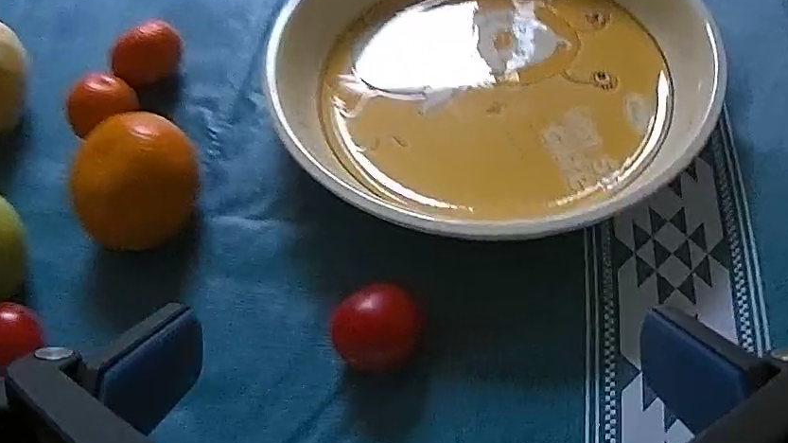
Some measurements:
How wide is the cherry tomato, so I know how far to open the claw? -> about 3 centimetres
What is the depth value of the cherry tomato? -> about 23 centimetres
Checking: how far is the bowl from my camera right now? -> about 29 centimetres
